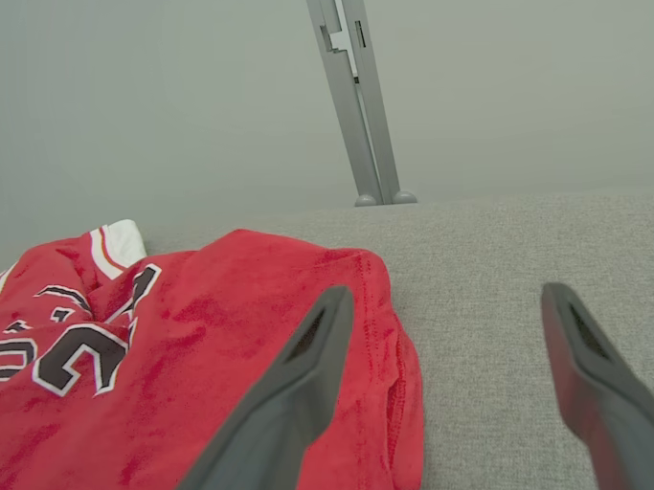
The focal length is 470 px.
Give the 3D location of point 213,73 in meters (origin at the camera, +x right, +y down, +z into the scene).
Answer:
(-0.168, -0.262, 0.778)

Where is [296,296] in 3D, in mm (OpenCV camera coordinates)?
(-16, 28, 269)

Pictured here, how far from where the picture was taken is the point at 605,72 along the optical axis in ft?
1.954

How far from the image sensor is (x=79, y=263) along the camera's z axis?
41.0 cm

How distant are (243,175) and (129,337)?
61.2 centimetres

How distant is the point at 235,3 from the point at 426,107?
306 millimetres

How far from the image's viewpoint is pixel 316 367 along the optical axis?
0.086 meters

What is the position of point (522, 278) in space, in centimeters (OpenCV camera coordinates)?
(12.4, 2.1, 28.4)

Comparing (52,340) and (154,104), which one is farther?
(154,104)

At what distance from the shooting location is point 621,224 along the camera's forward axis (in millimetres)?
314

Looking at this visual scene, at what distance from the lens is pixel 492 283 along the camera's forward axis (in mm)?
289

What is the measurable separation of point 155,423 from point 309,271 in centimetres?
10.5

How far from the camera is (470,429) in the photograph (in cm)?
20.3

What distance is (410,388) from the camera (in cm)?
22.3

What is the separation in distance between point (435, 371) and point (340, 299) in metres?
0.153

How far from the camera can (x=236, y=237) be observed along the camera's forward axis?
11.87 inches

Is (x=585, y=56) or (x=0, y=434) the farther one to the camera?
(x=585, y=56)

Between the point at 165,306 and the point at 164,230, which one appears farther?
the point at 164,230

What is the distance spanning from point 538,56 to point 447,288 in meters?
0.481

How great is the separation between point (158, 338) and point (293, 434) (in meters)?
0.205

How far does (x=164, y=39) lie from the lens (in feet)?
2.543

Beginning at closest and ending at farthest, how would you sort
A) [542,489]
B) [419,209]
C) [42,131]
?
[542,489] < [419,209] < [42,131]

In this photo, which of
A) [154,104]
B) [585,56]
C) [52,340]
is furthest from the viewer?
[154,104]
